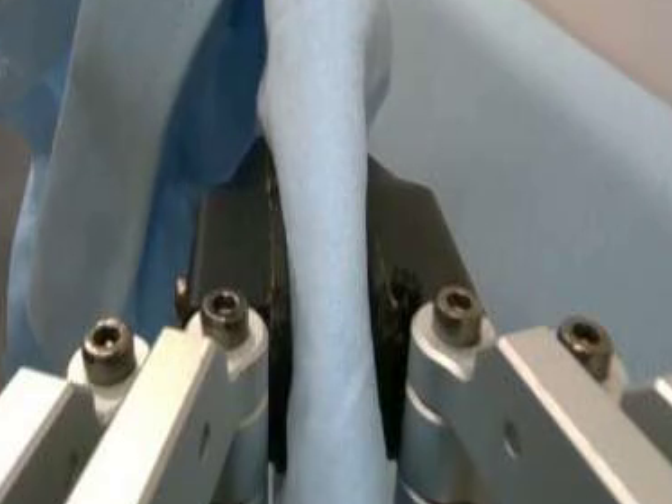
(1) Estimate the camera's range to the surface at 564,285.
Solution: 71.1 centimetres
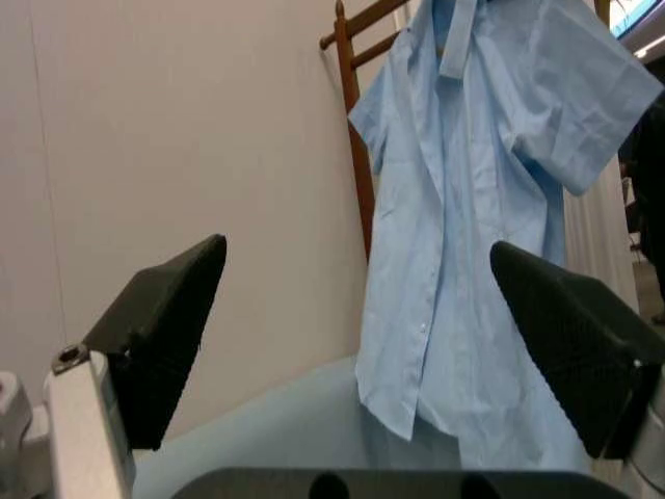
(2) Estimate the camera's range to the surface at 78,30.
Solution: 57.5 centimetres
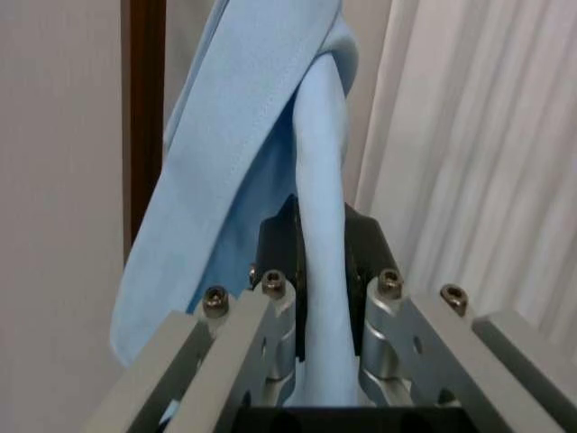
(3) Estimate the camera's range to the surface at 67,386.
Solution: 42.8 centimetres
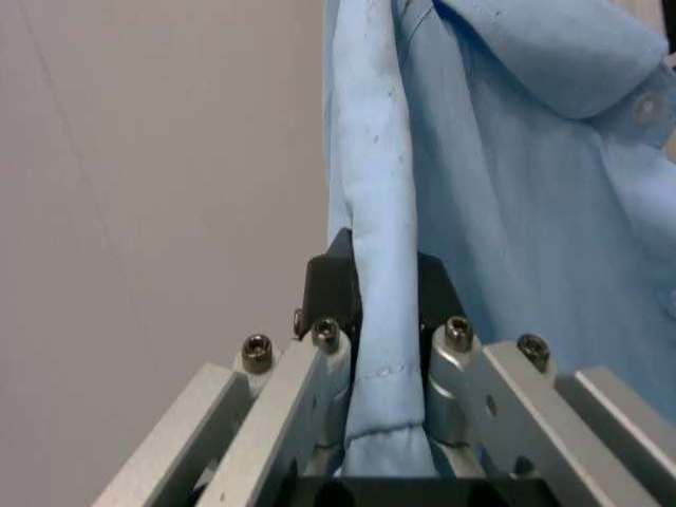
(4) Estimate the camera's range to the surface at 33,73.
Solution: 43.3 centimetres
